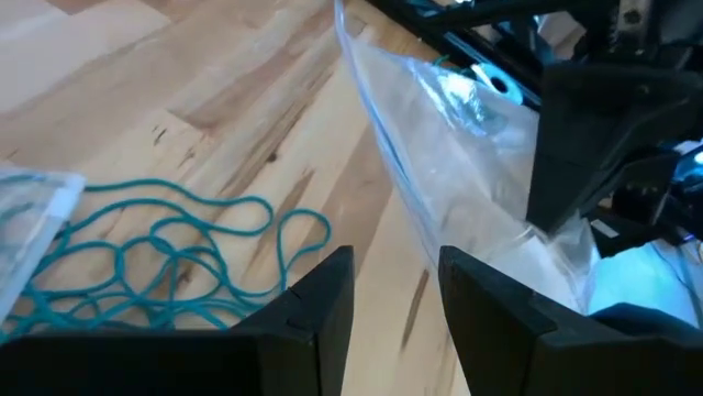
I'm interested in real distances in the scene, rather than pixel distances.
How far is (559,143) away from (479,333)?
0.124 metres

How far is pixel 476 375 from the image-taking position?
7.9 cm

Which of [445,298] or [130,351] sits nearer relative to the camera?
[130,351]

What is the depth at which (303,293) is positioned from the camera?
7.2 centimetres

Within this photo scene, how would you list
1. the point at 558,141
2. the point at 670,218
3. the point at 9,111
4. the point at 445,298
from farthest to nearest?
1. the point at 670,218
2. the point at 9,111
3. the point at 558,141
4. the point at 445,298

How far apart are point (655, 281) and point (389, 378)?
79.41 inches

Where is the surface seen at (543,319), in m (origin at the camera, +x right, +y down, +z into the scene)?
(0.033, 0.021, 0.062)

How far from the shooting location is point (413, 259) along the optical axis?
271 millimetres

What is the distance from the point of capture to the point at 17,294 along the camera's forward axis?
0.501ft

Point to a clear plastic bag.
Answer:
(461,143)

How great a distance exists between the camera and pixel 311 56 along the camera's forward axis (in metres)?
0.339

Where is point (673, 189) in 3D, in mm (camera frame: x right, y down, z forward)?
(456, -16, 503)

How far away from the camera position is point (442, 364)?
0.237 metres

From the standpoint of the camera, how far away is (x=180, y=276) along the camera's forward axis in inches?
7.64

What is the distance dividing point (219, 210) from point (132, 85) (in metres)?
0.109

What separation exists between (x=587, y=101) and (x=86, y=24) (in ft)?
1.044

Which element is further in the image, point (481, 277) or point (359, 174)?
point (359, 174)

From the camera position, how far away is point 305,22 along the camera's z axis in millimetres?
363
